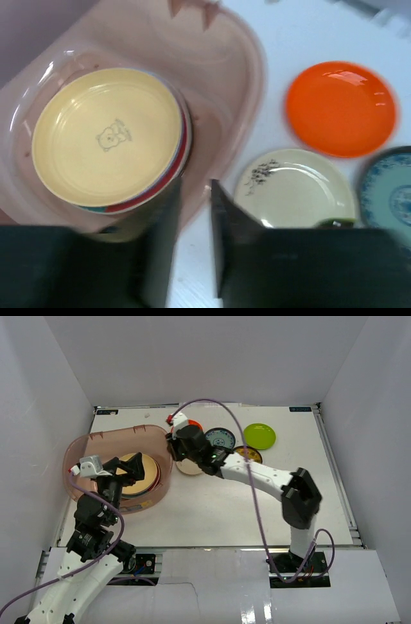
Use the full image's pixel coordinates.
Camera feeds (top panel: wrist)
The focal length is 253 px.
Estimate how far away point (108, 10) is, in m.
0.34
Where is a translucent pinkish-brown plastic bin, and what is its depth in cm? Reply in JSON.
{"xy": [218, 58], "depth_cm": 28.7}
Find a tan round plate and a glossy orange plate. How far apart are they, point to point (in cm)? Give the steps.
Tan round plate: pixel (106, 138), depth ~ 33.6 cm
Glossy orange plate: pixel (340, 108), depth ~ 36.7 cm
Offset in the image plane ~ 33.5 cm
Depth offset = 36.7 - 33.6 = 3.1 cm
Straight-line distance = sqrt(offset in the image plane**2 + depth offset**2) = sqrt(33.5**2 + 3.1**2) = 33.6 cm
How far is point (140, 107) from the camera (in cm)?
34.4
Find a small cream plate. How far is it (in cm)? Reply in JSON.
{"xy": [295, 189], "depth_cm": 34.2}
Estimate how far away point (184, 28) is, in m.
0.29
